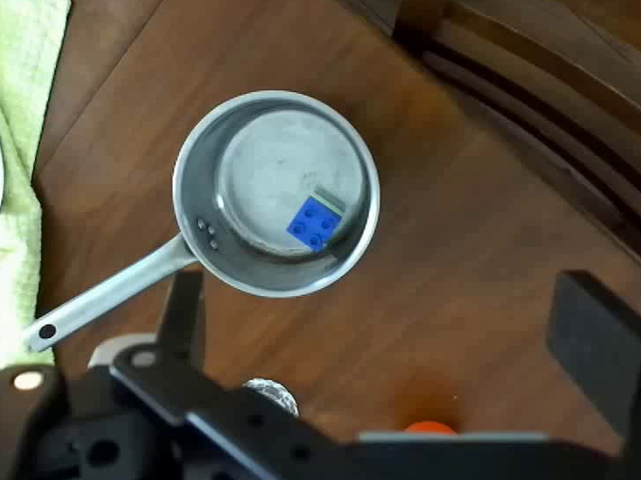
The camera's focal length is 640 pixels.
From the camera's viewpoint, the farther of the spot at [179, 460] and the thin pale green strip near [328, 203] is the thin pale green strip near [328, 203].
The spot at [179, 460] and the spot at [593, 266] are 49.3 centimetres apart.
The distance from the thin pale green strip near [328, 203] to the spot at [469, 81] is 17.6 centimetres.
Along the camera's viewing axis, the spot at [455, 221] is 53.7 centimetres out.
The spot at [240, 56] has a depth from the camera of 52.2 centimetres.
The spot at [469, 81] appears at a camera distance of 58.1 centimetres.
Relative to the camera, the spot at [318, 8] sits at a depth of 50.7 centimetres.
